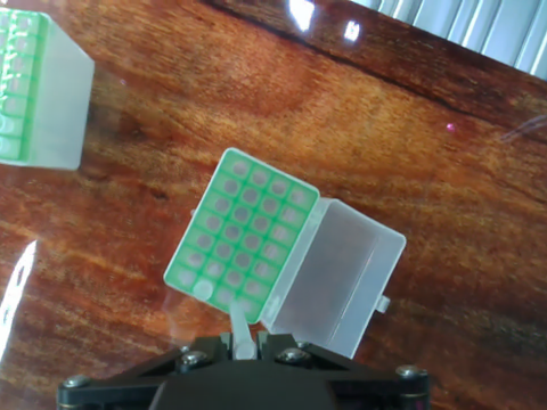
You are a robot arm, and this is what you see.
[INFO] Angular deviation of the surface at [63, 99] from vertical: 1°
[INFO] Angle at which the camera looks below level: 87°
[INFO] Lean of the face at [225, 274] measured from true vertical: 86°
